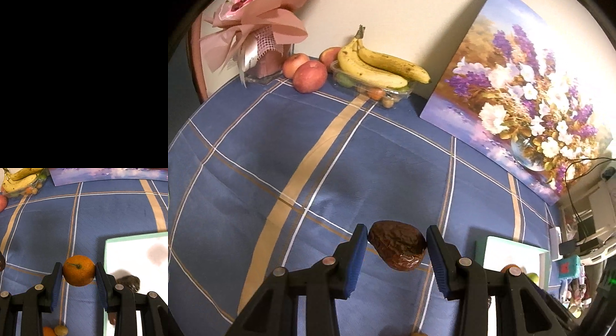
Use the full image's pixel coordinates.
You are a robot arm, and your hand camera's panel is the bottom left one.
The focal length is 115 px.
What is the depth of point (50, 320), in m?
0.184
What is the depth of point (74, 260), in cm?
11.2
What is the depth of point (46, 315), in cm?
19.0
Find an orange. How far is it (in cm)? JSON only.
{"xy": [79, 270], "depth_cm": 10.4}
